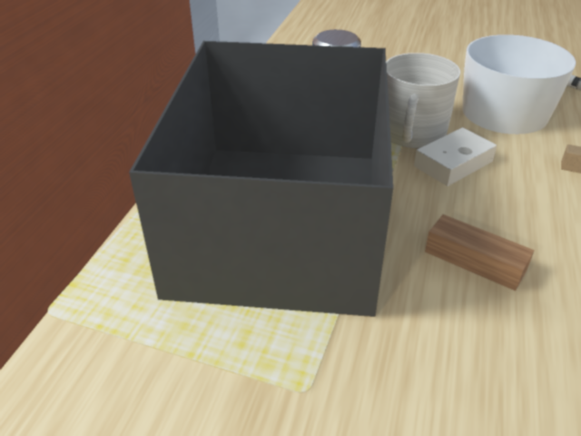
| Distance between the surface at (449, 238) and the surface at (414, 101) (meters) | 0.183 |
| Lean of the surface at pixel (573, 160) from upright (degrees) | 0 |
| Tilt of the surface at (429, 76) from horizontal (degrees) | 89 |
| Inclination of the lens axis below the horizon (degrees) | 40 |
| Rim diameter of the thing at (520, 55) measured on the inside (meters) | 0.126 |
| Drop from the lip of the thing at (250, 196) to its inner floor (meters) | 0.135 |
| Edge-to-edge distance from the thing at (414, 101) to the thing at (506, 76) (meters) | 0.031 |
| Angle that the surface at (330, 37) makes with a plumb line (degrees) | 90 |
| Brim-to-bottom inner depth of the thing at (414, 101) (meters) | 0.081 |
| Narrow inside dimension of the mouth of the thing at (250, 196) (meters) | 0.187 |
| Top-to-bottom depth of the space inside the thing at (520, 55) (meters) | 0.078 |
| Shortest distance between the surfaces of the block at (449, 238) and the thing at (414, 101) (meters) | 0.131 |
